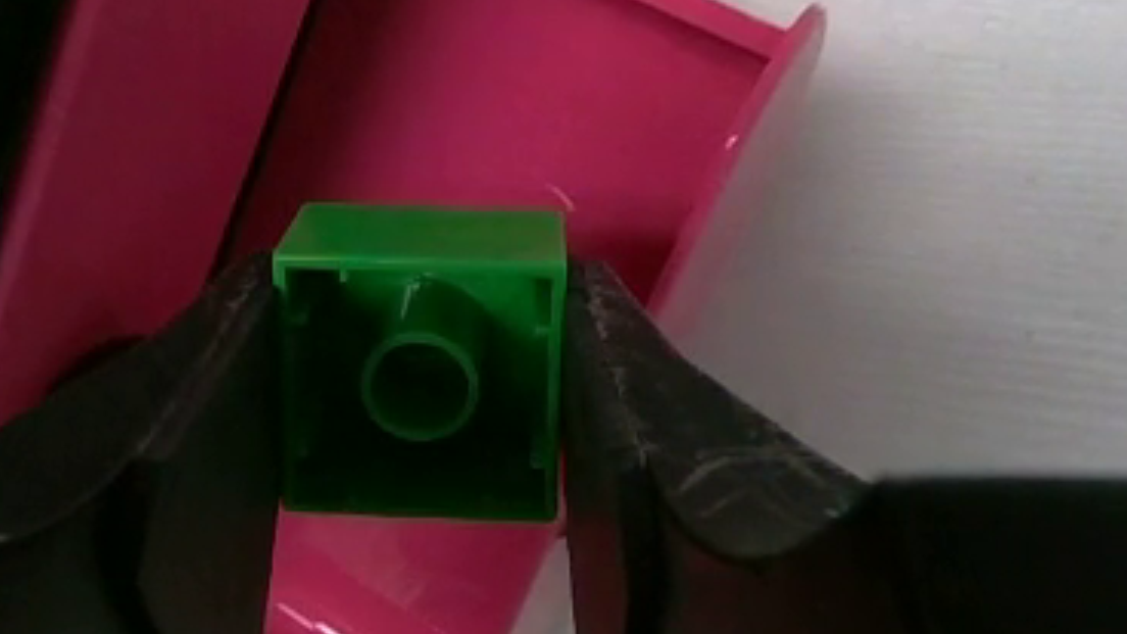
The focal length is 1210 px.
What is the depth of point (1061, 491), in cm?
3.4
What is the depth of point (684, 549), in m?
0.06
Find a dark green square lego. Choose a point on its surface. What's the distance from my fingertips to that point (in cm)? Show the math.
Where the fingertips would meet: at (426, 285), depth ≈ 14.9 cm
Dark green square lego: at (421, 313), depth ≈ 12.5 cm
Ahead = object depth − fingertip depth = 12.5 − 14.9 = -2.4 cm
Right of the fingertips ≈ 0.0 cm
Down from the fingertips ≈ 0.0 cm
Distance = √(ahead² + right² + down²) = √((-2.4)² + 0.0² + 0.0²) = 2.4 cm
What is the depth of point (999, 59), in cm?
26.0
